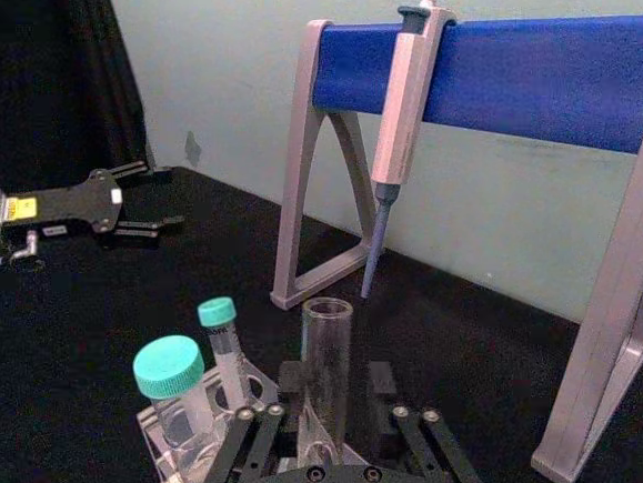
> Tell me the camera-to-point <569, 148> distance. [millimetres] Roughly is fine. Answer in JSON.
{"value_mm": 375}
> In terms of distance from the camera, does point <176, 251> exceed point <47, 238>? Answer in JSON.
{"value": true}
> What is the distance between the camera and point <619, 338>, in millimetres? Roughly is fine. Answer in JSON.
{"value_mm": 245}
